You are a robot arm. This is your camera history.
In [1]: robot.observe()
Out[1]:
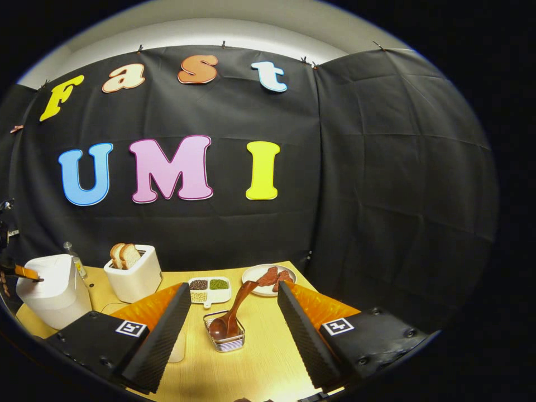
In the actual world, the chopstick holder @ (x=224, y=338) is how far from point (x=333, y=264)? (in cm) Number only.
76.2
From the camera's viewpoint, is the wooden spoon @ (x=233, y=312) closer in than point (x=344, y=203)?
yep
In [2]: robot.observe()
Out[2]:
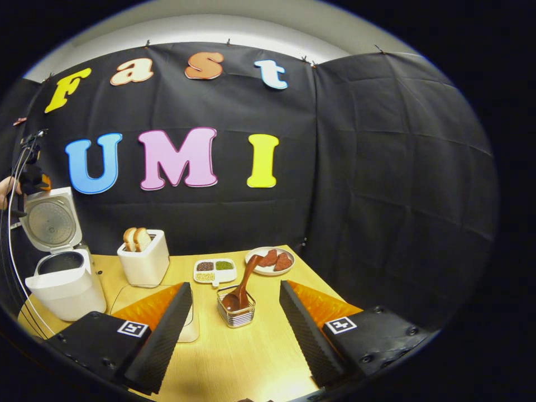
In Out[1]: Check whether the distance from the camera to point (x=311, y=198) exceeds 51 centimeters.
yep
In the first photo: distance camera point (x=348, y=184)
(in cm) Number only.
84.7
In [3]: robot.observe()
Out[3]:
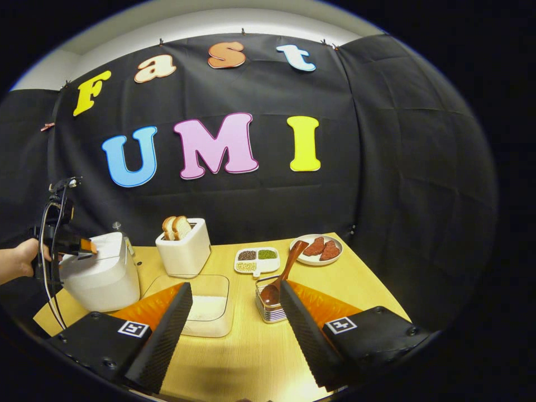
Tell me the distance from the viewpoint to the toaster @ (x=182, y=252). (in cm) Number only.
48.3
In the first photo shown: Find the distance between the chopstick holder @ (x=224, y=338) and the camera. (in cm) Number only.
26.3
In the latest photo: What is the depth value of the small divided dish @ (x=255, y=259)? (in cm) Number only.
61.5
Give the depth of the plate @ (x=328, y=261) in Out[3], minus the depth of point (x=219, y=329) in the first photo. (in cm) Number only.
25.4
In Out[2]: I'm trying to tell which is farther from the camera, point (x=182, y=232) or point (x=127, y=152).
point (x=182, y=232)
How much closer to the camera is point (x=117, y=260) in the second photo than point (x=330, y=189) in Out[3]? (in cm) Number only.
33.9
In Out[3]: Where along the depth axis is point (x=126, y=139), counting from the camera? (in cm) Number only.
61.0
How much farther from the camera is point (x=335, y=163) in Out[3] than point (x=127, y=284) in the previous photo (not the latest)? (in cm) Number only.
43.8
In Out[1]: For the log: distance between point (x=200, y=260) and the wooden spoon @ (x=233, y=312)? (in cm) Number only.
51.3
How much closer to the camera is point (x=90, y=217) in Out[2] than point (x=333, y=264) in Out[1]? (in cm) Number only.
34.7
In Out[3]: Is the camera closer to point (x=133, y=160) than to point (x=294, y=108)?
yep
